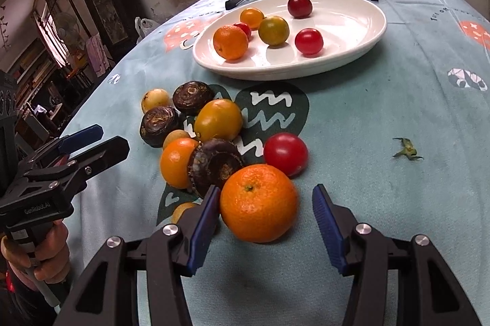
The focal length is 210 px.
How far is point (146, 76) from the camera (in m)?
0.311
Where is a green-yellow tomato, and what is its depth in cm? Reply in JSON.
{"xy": [273, 30], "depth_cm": 22.1}
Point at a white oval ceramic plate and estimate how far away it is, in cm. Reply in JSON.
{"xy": [352, 50], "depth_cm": 15.5}
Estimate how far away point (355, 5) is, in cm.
24.7
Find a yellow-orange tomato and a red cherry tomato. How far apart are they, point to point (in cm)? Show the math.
Yellow-orange tomato: at (218, 120), depth ≈ 15.5 cm
Red cherry tomato: at (286, 152), depth ≈ 13.0 cm
Difference in the image plane ≈ 5.4 cm
Depth difference = 15.5 − 13.0 = 2.5 cm
Straight-line distance = √(difference in the image plane² + depth difference²) = √(5.4² + 2.5²) = 6.0 cm
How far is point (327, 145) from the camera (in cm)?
14.8
